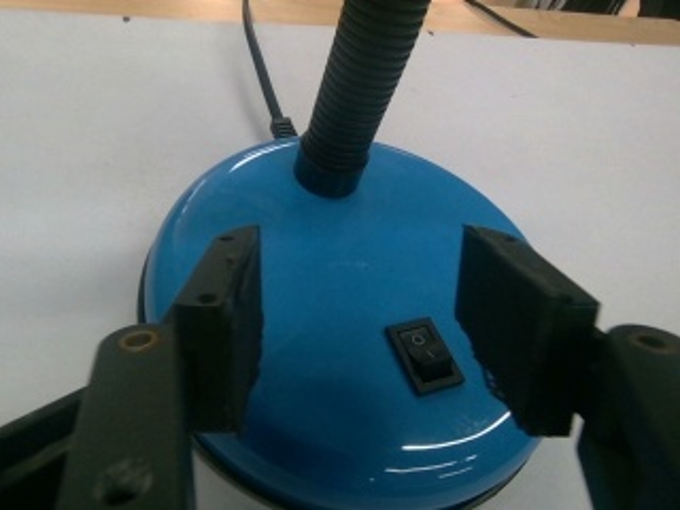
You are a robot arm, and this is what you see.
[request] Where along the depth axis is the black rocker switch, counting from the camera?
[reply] about 127 mm
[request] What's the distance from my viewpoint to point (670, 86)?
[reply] about 365 mm
